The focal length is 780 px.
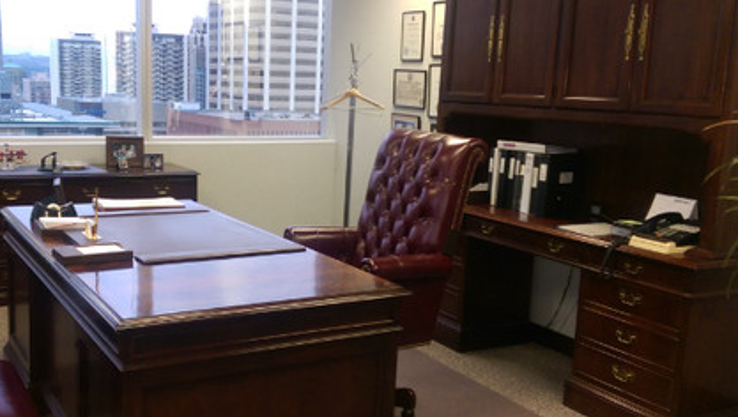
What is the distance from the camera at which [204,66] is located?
19.5ft

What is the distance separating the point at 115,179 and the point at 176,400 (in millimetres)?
3048

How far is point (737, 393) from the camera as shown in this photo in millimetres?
3442

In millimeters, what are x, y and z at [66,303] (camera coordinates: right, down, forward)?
(-938, 294, 2340)

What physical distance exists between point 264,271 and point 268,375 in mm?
393

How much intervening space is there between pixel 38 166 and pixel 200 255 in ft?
9.28

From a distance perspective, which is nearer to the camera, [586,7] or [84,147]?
[586,7]

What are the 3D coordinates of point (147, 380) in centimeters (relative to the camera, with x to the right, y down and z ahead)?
(-58, 45, 200)

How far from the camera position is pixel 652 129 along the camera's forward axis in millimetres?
3869

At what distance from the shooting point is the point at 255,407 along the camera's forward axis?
7.33ft

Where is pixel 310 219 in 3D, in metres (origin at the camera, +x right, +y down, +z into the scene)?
(-0.48, 0.09, 6.28)

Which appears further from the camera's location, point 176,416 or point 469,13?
point 469,13

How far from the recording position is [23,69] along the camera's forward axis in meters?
5.17

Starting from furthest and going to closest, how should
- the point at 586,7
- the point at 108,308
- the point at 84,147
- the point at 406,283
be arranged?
the point at 84,147 > the point at 586,7 > the point at 406,283 > the point at 108,308

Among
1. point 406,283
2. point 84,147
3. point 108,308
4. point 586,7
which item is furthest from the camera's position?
point 84,147

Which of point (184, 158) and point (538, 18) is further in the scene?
point (184, 158)

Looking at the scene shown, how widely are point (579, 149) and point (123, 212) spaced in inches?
93.5

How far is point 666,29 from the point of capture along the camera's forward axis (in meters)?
3.34

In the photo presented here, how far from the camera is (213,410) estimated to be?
2.16 m

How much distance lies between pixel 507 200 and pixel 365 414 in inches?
80.5

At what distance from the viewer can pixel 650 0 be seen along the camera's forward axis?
3.40 m

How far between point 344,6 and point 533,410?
3672 millimetres

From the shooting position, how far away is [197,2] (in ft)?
19.1
